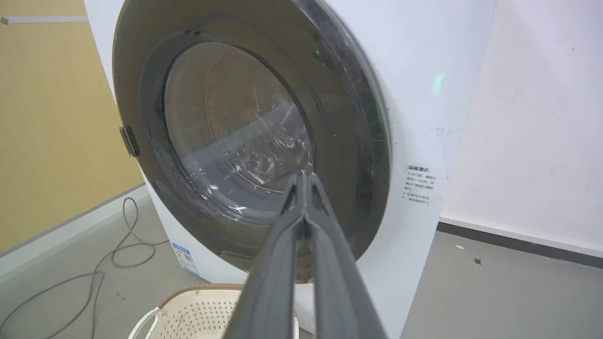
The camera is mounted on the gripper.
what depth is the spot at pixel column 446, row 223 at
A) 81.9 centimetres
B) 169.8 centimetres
A) 81.9 centimetres
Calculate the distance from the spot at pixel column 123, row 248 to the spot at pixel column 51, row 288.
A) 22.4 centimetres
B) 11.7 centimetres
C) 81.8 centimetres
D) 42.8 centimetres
A) 22.4 centimetres
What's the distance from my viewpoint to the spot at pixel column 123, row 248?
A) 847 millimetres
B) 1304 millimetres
A) 847 millimetres
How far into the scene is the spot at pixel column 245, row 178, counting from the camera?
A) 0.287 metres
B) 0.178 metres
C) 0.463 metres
C) 0.463 metres
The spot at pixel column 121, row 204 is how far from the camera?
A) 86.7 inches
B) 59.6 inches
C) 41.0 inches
C) 41.0 inches
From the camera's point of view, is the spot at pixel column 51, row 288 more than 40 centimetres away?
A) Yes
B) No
A) Yes
